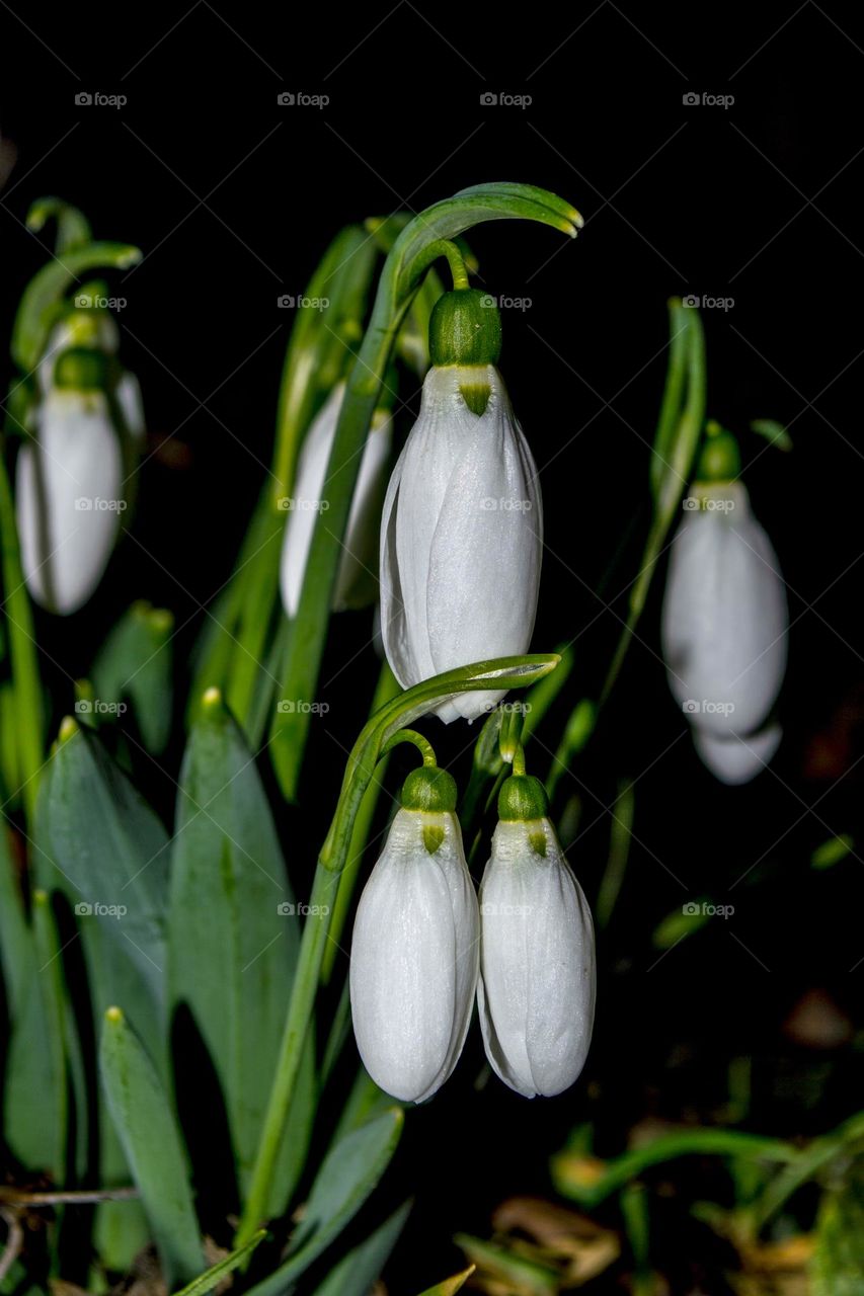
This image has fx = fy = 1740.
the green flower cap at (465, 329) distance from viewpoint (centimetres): 11.3
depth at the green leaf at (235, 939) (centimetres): 13.2
